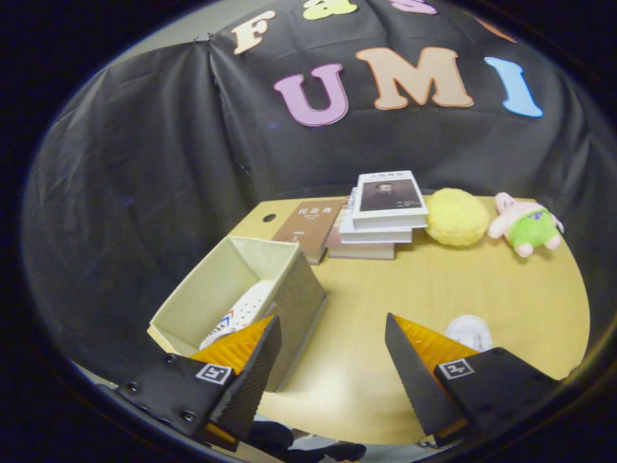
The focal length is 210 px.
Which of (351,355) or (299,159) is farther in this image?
(299,159)

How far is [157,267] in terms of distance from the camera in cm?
70.7

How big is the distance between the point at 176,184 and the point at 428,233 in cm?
96.3

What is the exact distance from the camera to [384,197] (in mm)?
486

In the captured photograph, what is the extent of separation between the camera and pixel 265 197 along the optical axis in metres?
1.140

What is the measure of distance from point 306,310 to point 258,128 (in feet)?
3.116

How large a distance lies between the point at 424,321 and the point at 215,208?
984mm

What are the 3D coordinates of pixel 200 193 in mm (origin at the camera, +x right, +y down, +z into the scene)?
(-511, -208, 891)

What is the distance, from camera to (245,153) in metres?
0.987

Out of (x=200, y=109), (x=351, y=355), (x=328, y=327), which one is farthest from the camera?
(x=200, y=109)

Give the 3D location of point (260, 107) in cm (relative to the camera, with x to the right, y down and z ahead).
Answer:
(-24.7, -67.2, 81.7)

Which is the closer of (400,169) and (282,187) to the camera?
(400,169)

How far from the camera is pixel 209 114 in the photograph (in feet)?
2.677

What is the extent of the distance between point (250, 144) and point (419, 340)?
108.7 cm

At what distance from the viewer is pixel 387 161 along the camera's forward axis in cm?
74.0

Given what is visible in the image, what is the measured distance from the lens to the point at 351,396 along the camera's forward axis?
0.221 meters

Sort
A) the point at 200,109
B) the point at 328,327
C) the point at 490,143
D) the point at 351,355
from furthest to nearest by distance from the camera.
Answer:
the point at 200,109
the point at 490,143
the point at 328,327
the point at 351,355

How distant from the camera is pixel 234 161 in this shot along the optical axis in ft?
3.283

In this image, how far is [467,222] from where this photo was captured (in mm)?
360

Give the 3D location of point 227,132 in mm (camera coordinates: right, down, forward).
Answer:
(-434, -589, 928)

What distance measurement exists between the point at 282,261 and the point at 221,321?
0.227m

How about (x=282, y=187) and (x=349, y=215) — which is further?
(x=282, y=187)

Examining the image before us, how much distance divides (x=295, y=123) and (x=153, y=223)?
2.516ft
